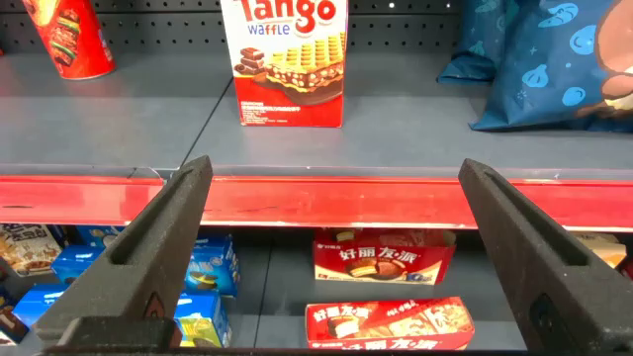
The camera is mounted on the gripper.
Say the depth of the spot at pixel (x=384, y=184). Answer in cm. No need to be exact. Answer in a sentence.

From the viewpoint of this photo, the spot at pixel (x=384, y=184) is 26 centimeters away.

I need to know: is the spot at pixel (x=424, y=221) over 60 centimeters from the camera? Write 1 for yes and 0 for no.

0

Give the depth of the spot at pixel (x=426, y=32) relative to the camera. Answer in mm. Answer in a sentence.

From the viewpoint of this photo, the spot at pixel (x=426, y=32) is 459 millimeters away.

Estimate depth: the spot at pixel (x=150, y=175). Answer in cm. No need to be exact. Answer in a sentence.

From the lens, the spot at pixel (x=150, y=175) is about 26 centimeters away.

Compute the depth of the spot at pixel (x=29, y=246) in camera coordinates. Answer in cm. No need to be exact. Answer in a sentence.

The spot at pixel (x=29, y=246) lies at roughly 58 centimeters from the camera.

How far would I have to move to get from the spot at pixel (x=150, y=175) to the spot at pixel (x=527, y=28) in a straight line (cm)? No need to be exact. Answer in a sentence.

The direct distance between the spot at pixel (x=150, y=175) and the spot at pixel (x=527, y=28) works out to 34 centimeters.

